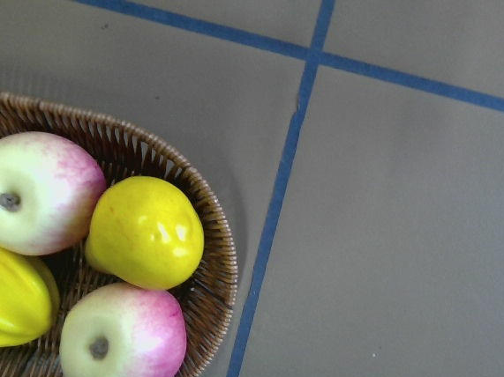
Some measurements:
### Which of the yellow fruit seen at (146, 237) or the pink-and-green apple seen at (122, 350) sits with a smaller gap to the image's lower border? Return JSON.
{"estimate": "the pink-and-green apple"}

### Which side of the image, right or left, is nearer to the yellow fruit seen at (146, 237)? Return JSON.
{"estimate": "left"}

